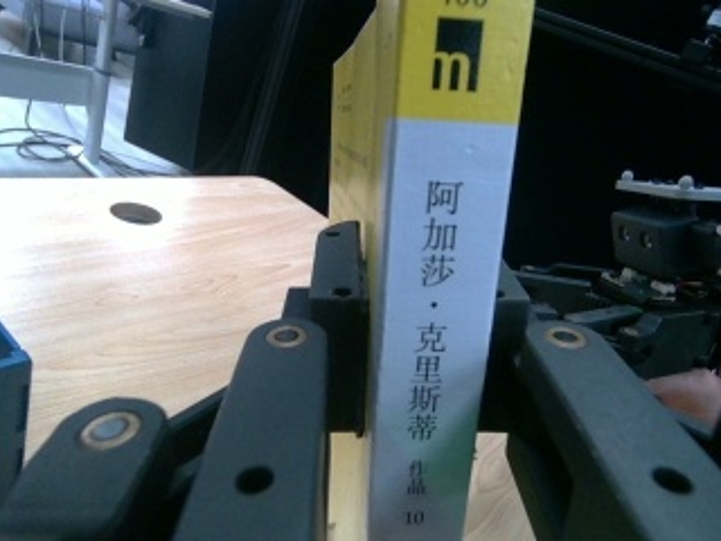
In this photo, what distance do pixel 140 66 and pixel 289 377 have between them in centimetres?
221.7

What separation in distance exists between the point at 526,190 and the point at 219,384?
1.089 m

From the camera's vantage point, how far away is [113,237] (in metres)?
0.448

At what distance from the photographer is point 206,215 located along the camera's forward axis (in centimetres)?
55.3

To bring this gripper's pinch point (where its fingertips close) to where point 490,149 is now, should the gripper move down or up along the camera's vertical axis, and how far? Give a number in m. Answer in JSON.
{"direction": "up", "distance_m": 0.018}

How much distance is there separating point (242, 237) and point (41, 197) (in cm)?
19.1

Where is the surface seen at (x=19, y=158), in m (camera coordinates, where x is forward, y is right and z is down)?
(1.842, -1.283, -0.420)

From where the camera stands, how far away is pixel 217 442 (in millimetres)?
55

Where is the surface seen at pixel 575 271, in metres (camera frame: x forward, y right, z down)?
(0.295, 0.131, 0.001)

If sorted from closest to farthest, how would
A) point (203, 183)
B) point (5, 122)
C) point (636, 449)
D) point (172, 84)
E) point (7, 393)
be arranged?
1. point (636, 449)
2. point (7, 393)
3. point (203, 183)
4. point (172, 84)
5. point (5, 122)

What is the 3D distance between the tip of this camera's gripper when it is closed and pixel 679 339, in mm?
172

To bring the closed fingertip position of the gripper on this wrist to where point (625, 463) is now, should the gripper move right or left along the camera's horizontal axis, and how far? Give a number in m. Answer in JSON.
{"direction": "right", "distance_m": 0.016}

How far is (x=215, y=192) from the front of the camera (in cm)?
61.8

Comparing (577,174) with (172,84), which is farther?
(172,84)

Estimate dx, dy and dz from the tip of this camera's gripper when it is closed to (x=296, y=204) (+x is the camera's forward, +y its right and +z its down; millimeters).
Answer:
(566, -100, -94)

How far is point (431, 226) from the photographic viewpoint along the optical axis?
0.069 metres

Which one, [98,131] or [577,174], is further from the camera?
[98,131]

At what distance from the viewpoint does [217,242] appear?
1.664 ft

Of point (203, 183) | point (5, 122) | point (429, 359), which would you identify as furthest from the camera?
point (5, 122)

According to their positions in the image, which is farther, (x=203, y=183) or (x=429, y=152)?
(x=203, y=183)

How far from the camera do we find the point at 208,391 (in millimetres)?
326

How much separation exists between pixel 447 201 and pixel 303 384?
32 millimetres

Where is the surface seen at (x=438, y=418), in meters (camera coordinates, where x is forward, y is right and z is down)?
(0.076, 0.012, 0.023)

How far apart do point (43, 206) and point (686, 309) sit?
50.3 centimetres

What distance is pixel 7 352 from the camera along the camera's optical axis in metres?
0.193

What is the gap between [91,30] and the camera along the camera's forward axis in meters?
2.140

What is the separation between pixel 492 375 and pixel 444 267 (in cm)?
2.4
